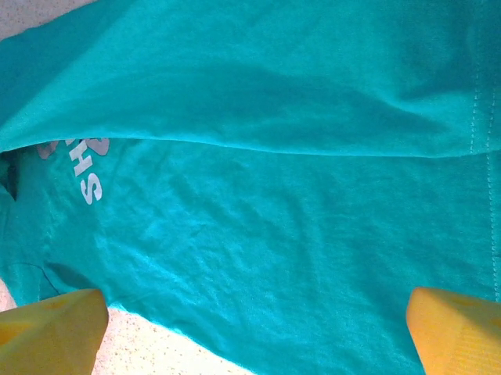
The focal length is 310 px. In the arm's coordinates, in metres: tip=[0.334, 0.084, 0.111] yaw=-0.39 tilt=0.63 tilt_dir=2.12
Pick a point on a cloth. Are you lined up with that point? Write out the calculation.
Cloth: at (274, 196)
Going straight down, the gripper lands at: (342, 234)
Gap right in the image ≈ -0.044 m
Gap up in the image ≈ 0.020 m
Image right, in the arm's axes = (cos(yaw), sin(yaw)) = (cos(-0.39), sin(-0.39)) = (0.925, -0.380)
Image up, in the arm's axes = (-sin(yaw), cos(yaw)) = (0.380, 0.925)
Move = gap right × image right + gap up × image up = -0.044 × (0.925, -0.380) + 0.020 × (0.380, 0.925) = (-0.033, 0.035) m
Target = tip + move = (0.334, 0.084) + (-0.033, 0.035) = (0.301, 0.119) m
Length of the move = √((-0.033)² + 0.035²) = 0.048 m
Lined up (within 0.02 m)? 0.048 ≥ 0.02, so no
